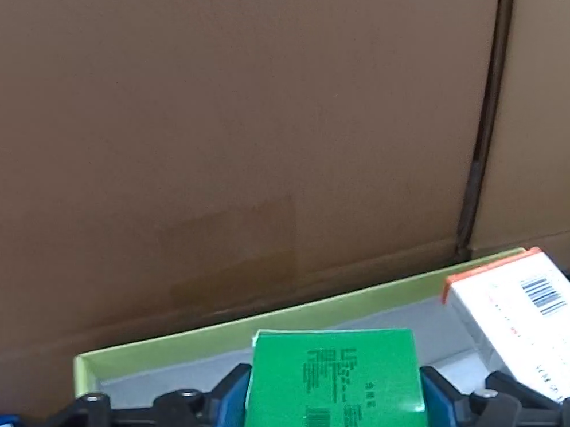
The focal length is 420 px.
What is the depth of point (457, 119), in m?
0.227
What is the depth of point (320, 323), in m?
0.240
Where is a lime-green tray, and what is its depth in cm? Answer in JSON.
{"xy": [196, 343], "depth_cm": 21.2}
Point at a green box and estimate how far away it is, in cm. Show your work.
Location: (336, 414)
Edge pixels: (245, 407), (427, 410)
Size in pixels = sqrt((427 - 245)^2 + (410 - 407)^2) = 182 px
Actual size: about 5.0 cm
Distance from the camera = focal length * actual size / size in pixels = 420 * 5.0 / 182 = 11.5 cm
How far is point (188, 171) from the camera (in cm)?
17.4
